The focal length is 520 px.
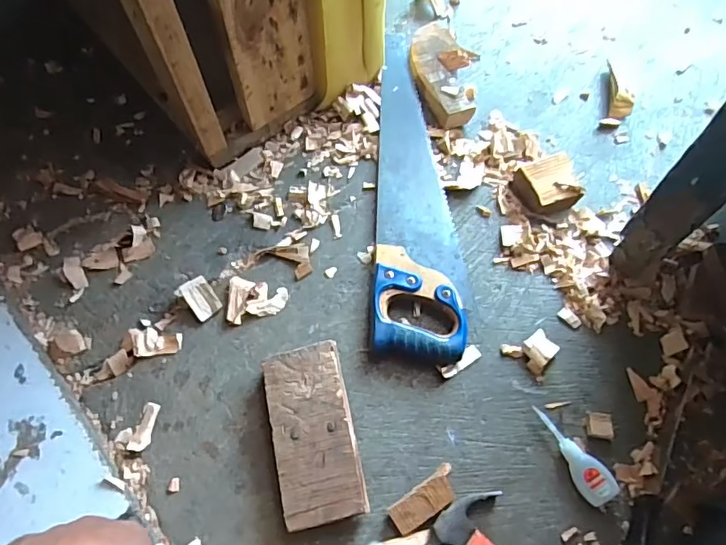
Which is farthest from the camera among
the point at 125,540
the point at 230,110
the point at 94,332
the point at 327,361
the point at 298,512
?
the point at 230,110

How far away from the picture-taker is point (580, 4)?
2.658 feet

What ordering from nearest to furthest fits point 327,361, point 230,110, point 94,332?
point 327,361 → point 94,332 → point 230,110

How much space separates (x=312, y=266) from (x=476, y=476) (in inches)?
11.71

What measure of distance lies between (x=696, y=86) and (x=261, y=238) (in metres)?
0.64

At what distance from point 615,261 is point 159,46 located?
0.54 m

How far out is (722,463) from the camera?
525 mm

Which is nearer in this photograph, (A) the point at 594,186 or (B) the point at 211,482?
(B) the point at 211,482

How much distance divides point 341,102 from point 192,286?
31.5cm

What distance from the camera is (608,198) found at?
2.184 feet

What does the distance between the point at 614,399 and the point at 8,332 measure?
68.1 cm

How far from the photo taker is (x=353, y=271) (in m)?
0.63

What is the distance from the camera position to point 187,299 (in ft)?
1.96

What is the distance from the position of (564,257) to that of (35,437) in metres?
0.62

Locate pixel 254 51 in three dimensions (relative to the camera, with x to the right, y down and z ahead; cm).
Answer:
(-12.0, -24.4, 58.5)

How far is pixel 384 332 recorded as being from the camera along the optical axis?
1.866ft

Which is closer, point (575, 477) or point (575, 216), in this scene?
point (575, 477)

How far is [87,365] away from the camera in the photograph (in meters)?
0.60

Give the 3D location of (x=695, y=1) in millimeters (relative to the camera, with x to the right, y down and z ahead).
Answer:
(507, -413, 800)

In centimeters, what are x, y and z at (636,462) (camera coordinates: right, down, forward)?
(27.9, 19.3, 52.7)

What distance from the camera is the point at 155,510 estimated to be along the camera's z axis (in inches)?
20.77

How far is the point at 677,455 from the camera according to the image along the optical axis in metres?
0.54

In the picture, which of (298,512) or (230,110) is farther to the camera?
(230,110)
